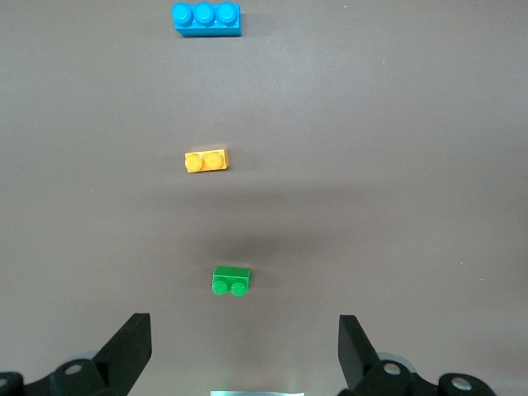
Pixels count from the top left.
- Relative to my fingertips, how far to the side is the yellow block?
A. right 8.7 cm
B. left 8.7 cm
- B
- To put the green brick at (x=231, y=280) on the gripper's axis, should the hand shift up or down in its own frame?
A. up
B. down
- B
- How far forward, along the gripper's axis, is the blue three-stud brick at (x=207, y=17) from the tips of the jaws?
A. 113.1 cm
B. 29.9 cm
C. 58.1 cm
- B
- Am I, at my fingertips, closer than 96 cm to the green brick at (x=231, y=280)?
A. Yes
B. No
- A
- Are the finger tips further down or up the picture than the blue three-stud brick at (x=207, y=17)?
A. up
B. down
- B
